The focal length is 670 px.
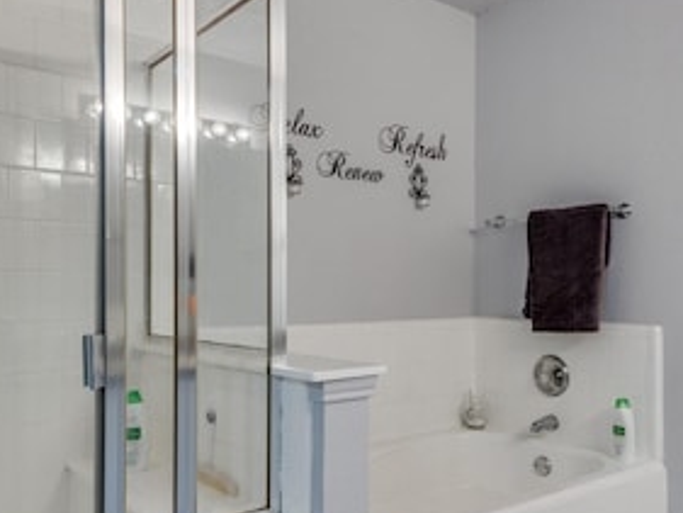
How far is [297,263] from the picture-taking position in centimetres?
246

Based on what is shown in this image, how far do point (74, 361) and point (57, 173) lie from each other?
22.4 inches

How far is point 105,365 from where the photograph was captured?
1.25m

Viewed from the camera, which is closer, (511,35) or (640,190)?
(640,190)

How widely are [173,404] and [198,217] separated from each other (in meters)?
0.37

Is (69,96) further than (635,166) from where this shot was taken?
No

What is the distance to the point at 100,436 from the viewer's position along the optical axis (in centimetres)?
128

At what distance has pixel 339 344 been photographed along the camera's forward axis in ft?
8.29

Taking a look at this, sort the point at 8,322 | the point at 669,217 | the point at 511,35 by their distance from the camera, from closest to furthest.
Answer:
the point at 8,322, the point at 669,217, the point at 511,35

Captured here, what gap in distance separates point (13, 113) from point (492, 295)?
6.40 ft

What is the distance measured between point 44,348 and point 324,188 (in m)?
1.13

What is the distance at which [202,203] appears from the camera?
1.35 meters

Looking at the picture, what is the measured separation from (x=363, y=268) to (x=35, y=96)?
1283 mm

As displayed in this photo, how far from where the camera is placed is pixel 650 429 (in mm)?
2296

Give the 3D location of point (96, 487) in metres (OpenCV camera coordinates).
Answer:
(-0.48, 0.45, 1.30)

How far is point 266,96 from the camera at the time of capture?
145cm

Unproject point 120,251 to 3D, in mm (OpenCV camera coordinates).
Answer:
(-416, -6, 1274)

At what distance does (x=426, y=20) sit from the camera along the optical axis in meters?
2.87

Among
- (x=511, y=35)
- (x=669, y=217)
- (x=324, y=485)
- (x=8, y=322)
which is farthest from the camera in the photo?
(x=511, y=35)

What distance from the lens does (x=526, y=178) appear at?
2.78 metres

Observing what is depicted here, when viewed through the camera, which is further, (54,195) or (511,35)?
(511,35)

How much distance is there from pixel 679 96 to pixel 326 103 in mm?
1226

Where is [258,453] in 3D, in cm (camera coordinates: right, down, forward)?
(-17, 42, 139)
